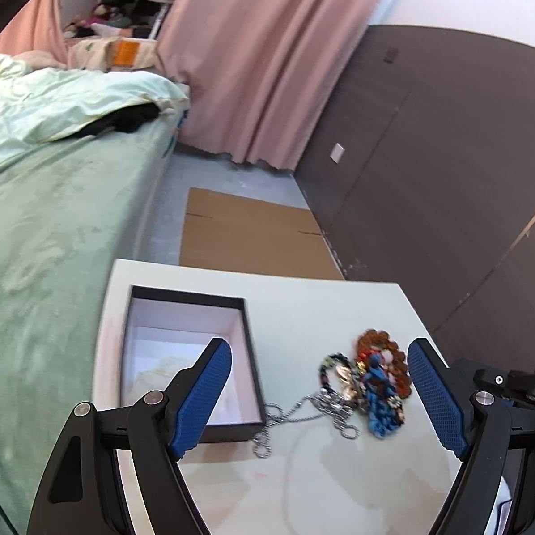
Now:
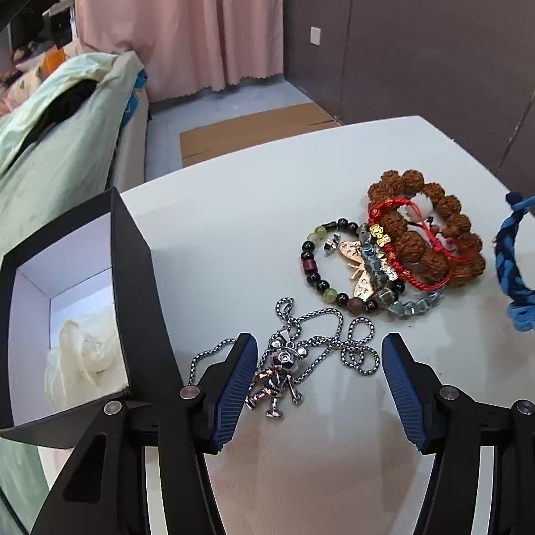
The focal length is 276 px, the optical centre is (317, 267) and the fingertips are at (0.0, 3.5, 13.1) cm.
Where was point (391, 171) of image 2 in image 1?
[372, 330]
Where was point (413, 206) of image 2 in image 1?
[381, 356]
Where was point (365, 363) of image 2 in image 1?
[347, 431]
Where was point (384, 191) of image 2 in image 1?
[367, 342]
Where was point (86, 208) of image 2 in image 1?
[213, 296]
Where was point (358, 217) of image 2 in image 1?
[348, 353]
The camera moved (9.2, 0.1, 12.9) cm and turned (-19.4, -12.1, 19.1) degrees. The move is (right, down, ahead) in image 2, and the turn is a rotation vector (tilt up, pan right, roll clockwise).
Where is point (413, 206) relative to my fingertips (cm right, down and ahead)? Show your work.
Match in image 1: (381, 356)
Lens distortion: too large to triangulate
Depth by eye ≈ 15.4 cm
Right of the camera ≈ 5.7 cm
Down from the camera ≈ -3.6 cm
From the fingertips = (right, down, depth) − fingertips = (5.7, -3.6, 15.4) − (0.0, 3.5, 13.1) = (5.7, -7.1, 2.3) cm
Is that point where the fingertips would close? no
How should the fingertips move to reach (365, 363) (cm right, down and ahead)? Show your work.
Match in image 1: (347, 431)
Lens distortion: too large to triangulate
Depth by eye ≈ 13.4 cm
Right of the camera ≈ 2.4 cm
Down from the camera ≈ 4.9 cm
From the fingertips = (right, down, depth) − fingertips = (2.4, 4.9, 13.4) − (0.0, 3.5, 13.1) = (2.4, 1.4, 0.3) cm
Is that point where the fingertips would close? maybe
